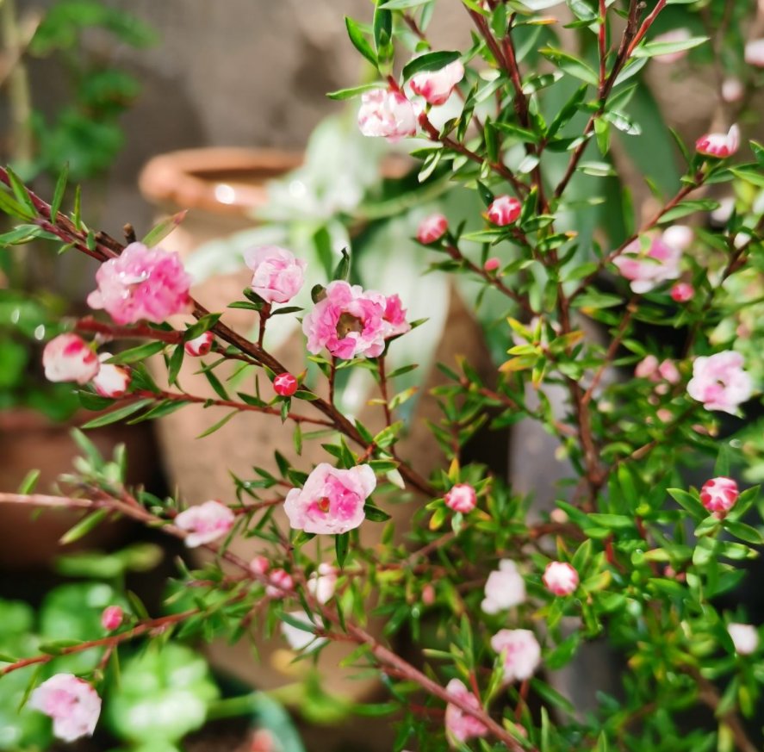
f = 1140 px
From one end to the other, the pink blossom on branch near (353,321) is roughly 2 centimetres.
